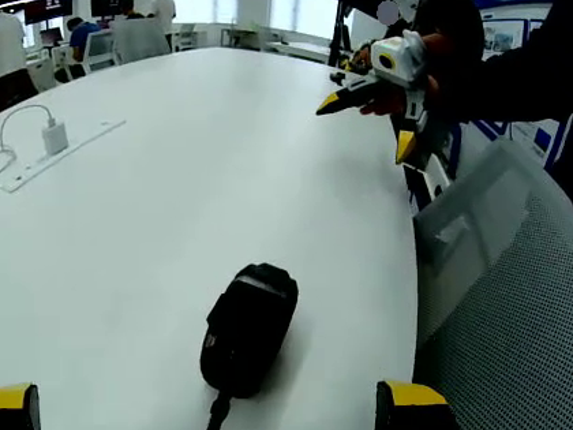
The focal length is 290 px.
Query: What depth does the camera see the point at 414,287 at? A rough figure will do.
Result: It's roughly 31 centimeters from the lens.
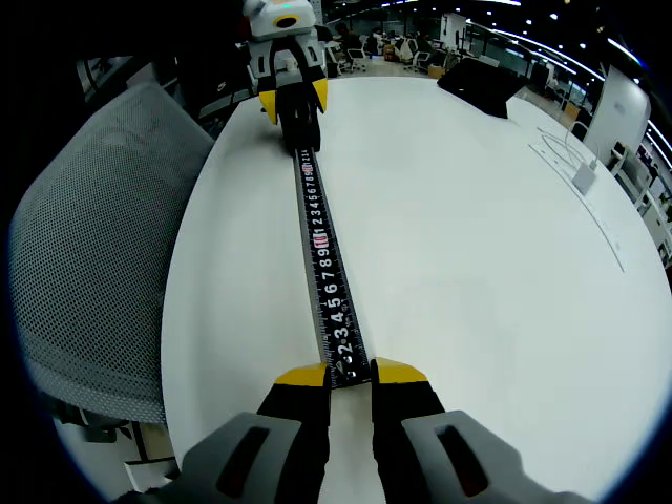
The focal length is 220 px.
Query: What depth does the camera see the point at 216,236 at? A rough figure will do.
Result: It's roughly 19 centimeters from the lens.
